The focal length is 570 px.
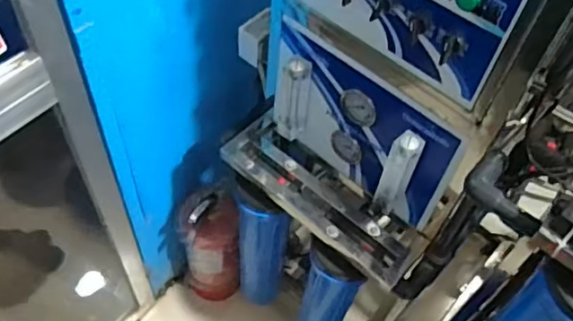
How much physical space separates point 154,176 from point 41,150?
0.747 meters

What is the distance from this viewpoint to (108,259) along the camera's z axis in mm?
1597

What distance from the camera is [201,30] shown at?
3.433ft

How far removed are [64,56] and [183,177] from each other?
0.554 m

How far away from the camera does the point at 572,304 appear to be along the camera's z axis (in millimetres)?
674

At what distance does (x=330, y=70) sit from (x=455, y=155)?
0.752 feet

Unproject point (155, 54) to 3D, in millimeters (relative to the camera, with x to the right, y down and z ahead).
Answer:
(-224, -182, 976)

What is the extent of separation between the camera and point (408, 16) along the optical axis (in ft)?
2.312

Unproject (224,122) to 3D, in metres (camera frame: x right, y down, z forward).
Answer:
(-0.137, -0.085, 1.272)

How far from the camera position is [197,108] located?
1.204 m

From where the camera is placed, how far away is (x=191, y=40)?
1.038 m

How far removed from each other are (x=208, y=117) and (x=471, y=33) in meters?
0.715

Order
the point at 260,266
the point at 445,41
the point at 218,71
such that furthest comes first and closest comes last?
the point at 260,266 → the point at 218,71 → the point at 445,41

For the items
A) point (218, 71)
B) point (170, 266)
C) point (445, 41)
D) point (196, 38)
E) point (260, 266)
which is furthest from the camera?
point (170, 266)

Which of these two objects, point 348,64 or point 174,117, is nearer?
point 348,64

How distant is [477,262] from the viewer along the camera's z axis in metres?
1.785

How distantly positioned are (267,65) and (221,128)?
0.319m

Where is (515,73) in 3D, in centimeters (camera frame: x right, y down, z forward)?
(26.6, -10.2, 66.4)

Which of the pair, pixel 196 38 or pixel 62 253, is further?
pixel 62 253

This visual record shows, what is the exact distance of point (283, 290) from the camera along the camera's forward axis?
1589mm

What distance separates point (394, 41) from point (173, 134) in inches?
22.42

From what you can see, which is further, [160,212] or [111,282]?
[111,282]

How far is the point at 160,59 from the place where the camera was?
995mm
